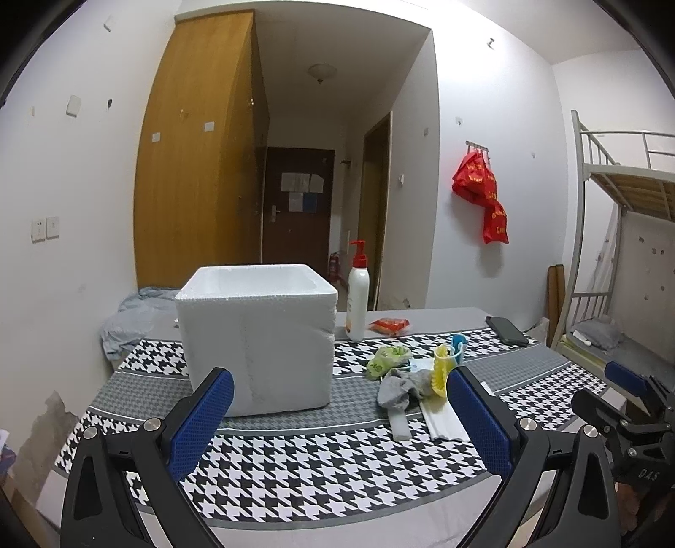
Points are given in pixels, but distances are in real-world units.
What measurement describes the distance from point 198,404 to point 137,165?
1.741m

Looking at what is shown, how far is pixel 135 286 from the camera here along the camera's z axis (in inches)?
49.65

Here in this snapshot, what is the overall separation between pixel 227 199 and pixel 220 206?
0.156m

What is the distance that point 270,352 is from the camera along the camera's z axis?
27.4 cm

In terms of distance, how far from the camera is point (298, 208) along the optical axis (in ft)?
12.377

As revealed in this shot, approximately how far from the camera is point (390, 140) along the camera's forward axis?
1997mm

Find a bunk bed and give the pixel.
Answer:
[581,210]

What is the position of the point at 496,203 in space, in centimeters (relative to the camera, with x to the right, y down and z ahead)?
(101.9, -58.4, 139.3)

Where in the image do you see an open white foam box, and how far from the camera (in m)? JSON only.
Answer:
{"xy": [257, 337], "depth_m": 0.264}

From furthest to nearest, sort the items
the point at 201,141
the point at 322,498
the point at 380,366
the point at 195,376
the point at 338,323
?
the point at 201,141
the point at 338,323
the point at 380,366
the point at 195,376
the point at 322,498

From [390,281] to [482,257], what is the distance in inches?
31.30

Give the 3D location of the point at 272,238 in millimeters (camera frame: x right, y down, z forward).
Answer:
(-1017, -831, 3820)

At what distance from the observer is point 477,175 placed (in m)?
1.288

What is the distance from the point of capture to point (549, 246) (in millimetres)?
1710

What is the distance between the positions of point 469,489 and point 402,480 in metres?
0.075

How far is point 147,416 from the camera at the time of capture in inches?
9.70

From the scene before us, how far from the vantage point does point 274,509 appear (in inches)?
6.72

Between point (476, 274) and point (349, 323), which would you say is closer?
point (349, 323)

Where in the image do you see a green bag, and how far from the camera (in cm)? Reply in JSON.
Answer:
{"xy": [386, 358], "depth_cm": 39.3}

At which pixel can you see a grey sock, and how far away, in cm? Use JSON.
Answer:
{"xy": [398, 392], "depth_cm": 30.7}

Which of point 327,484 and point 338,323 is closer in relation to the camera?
point 327,484
